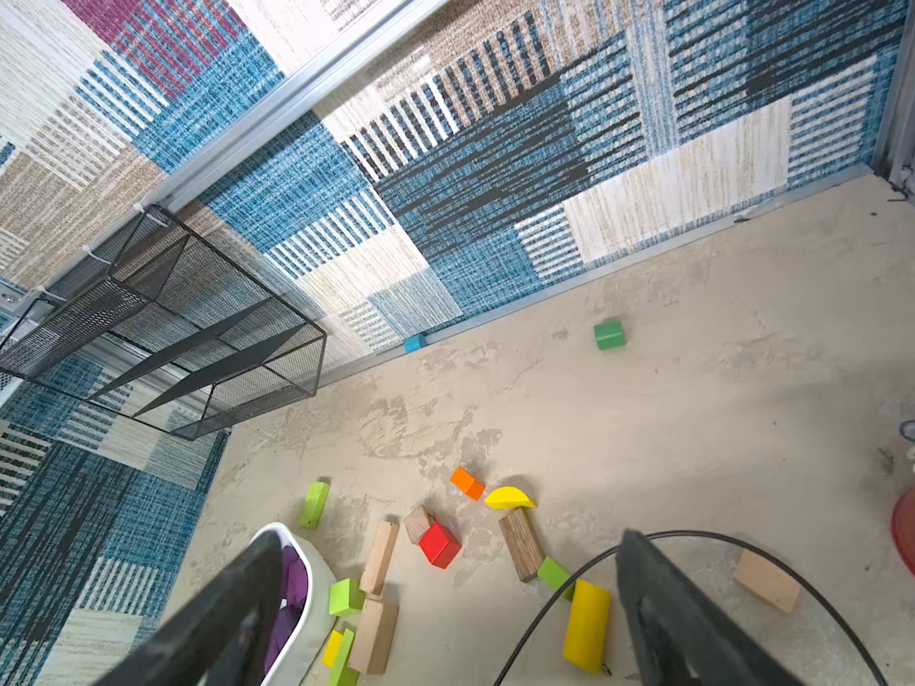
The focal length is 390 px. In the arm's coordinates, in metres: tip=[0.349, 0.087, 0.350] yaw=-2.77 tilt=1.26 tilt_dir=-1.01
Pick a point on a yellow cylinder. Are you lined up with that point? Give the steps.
Yellow cylinder: pixel (588, 622)
Spot straight below the gripper: (665, 673)
Error right in the image ≈ -0.046 m
Error up in the image ≈ 0.031 m
Image right, in the arm's axes = (cos(yaw), sin(yaw)) = (cos(-2.77), sin(-2.77)) = (-0.932, -0.363)
Image up, in the arm's axes = (-sin(yaw), cos(yaw)) = (0.363, -0.932)
Move = error right × image right + error up × image up = -0.046 × (-0.932, -0.363) + 0.031 × (0.363, -0.932) = (0.054, -0.012) m
New position = tip + move = (0.349, 0.087) + (0.054, -0.012) = (0.403, 0.075) m
Length of the move = √(0.054² + (-0.012)²) = 0.055 m
Lined up (within 0.02 m)? 0.055 ≥ 0.02, so no
